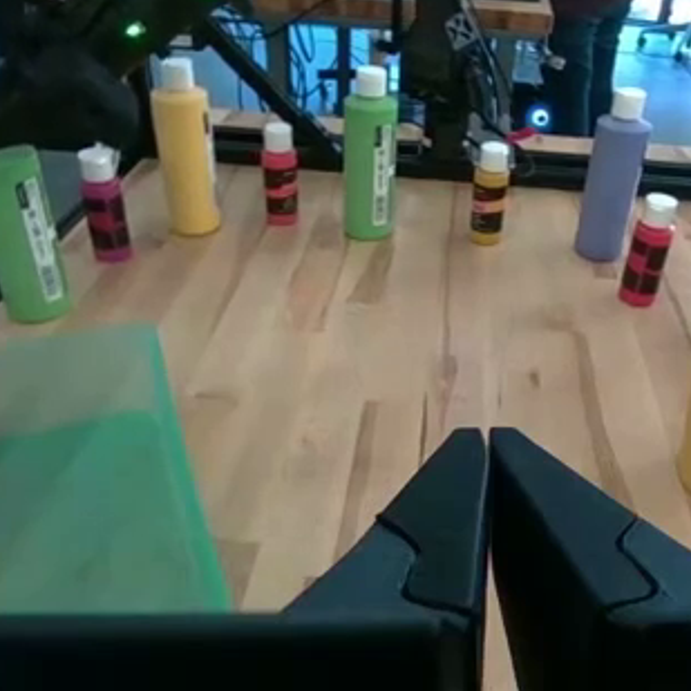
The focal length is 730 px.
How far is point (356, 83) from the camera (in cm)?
65.7
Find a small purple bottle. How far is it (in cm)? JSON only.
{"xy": [622, 130], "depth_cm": 65.5}
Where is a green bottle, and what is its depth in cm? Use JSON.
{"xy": [370, 142], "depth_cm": 67.0}
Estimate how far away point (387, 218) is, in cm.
72.8
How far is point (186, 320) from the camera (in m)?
0.602
